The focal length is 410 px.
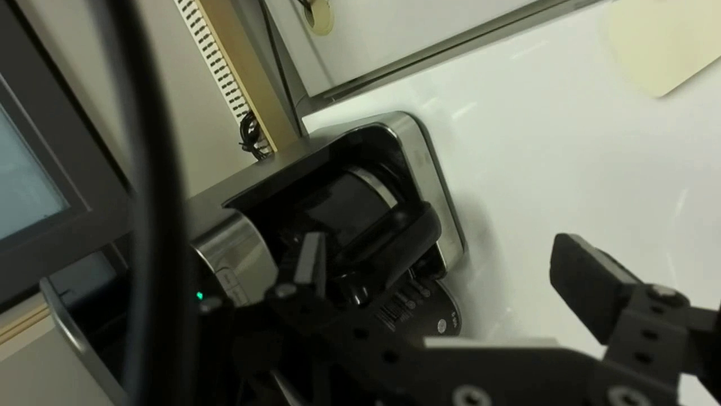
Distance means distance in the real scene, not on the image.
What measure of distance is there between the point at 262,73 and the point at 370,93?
28.5 cm

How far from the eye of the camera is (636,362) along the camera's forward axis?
0.084 meters

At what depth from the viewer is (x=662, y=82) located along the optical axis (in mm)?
289

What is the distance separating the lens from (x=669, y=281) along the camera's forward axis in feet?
1.152

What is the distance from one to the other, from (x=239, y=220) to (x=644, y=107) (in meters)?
0.328

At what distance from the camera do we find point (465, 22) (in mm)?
506

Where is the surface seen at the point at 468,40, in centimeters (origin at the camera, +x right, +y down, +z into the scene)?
(13.5, -20.6, 52.1)

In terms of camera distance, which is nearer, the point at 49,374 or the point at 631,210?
the point at 631,210

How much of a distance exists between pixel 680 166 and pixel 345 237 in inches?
10.73

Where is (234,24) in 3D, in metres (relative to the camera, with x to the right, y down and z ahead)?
(-0.208, -0.295, 0.676)

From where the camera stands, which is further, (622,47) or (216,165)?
(216,165)

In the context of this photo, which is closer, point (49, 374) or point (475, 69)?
point (475, 69)

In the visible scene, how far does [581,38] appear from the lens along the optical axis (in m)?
0.313

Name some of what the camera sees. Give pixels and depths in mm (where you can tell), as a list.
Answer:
- dark carafe (350, 208): 417 mm
- green light (200, 295)

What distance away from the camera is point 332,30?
25.77 inches

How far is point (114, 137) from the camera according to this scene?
1.998 feet

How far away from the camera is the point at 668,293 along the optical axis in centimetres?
11.5

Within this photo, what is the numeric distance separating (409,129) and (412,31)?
0.199m
